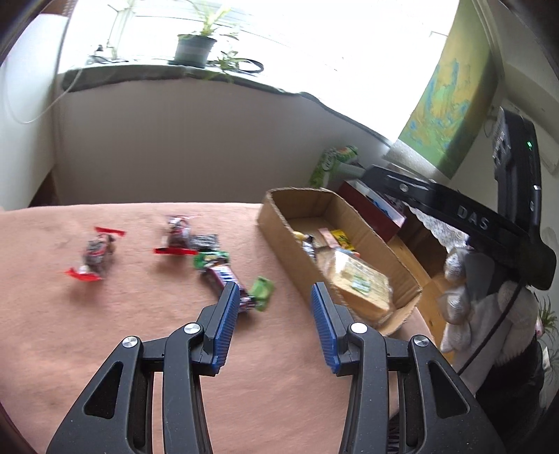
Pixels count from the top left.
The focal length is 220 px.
- depth at the point at (188, 298): 221 millimetres
- camera-to-point at (311, 64) distance: 1235 millimetres
- depth margin the point at (369, 65) over the point at (205, 154): 539 millimetres
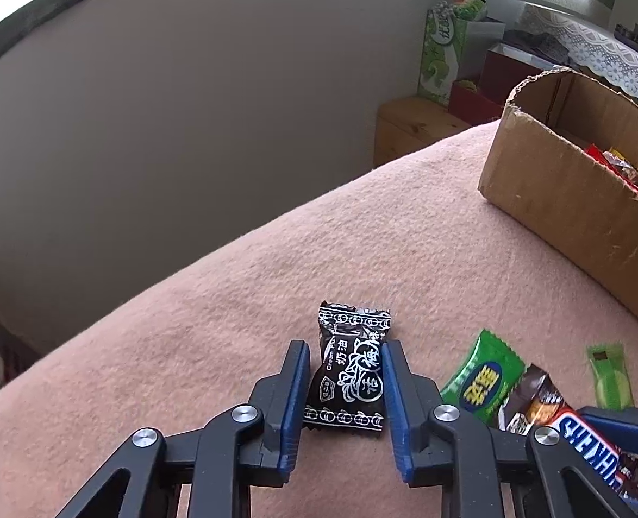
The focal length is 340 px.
- depth at the point at (79, 279): 540 millimetres
- camera-to-point at (308, 120) distance: 664 millimetres
- depth margin the point at (200, 220) over the point at (581, 248): 527 millimetres
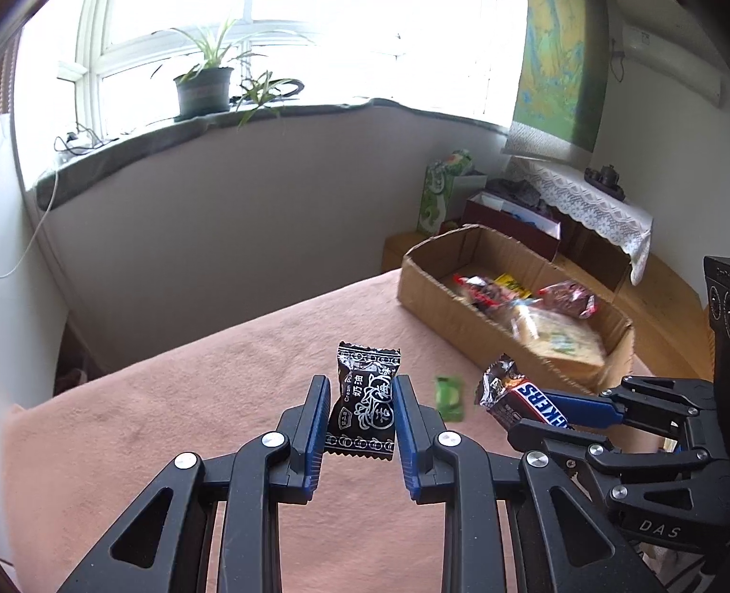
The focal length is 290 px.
- depth at the point at (136, 140): 386 millimetres
- camera-to-point at (220, 151) distance: 515 millimetres
- depth margin the point at (396, 97) over the point at (343, 148): 771 millimetres
